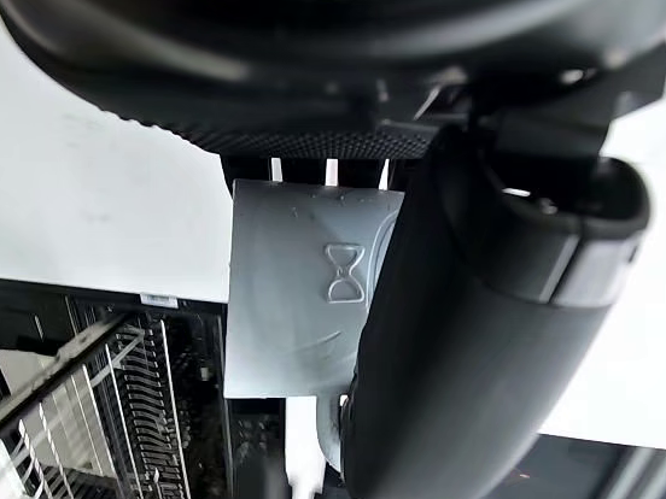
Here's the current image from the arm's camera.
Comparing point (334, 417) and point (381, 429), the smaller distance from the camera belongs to point (381, 429).
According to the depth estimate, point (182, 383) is 60.6 cm from the camera.
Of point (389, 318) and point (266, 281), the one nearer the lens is point (389, 318).
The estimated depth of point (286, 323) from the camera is 10.5 cm.
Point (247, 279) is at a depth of 10.5 cm.
